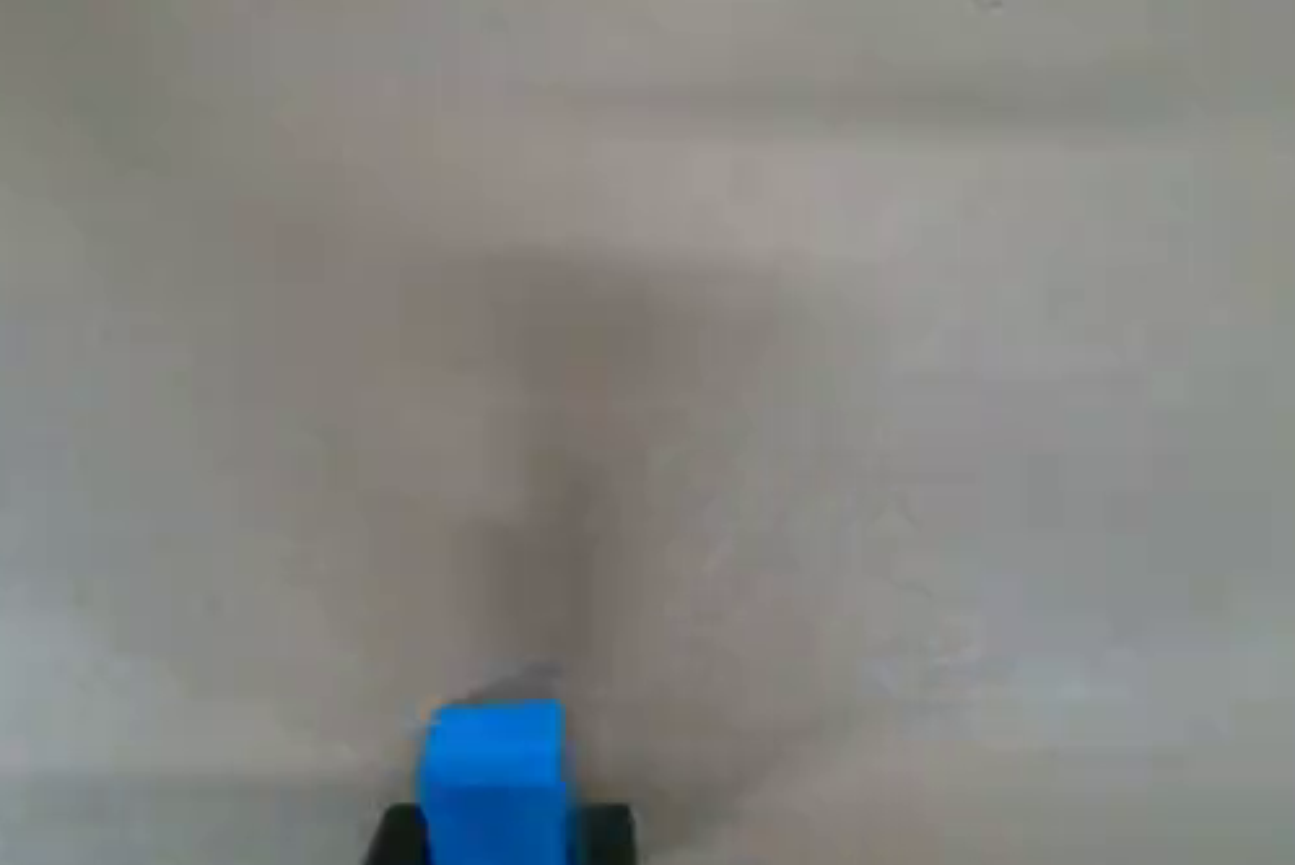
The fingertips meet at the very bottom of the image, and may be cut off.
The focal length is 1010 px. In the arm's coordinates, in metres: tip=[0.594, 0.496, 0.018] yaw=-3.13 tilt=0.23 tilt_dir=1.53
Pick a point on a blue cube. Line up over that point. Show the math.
Blue cube: at (491, 809)
Spot straight below the gripper: (514, 847)
Gap right in the picture ≈ -0.002 m
Gap up in the picture ≈ 0.019 m
Picture right, in the arm's axes = (cos(yaw), sin(yaw)) = (cos(-3.13), sin(-3.13)) = (-1.000, -0.012)
Picture up, in the arm's axes = (-sin(yaw), cos(yaw)) = (0.012, -1.000)
Move = gap right * picture right + gap up * picture up = -0.002 * (-1.000, -0.012) + 0.019 * (0.012, -1.000) = (0.002, -0.019) m
Target = tip + move = (0.594, 0.496) + (0.002, -0.019) = (0.596, 0.477) m
Distance to move = sqrt(0.002^2 + (-0.019)^2) = 0.019 m
Lined up to begin with (within 0.02 m)? 0.019 < 0.02, so yes
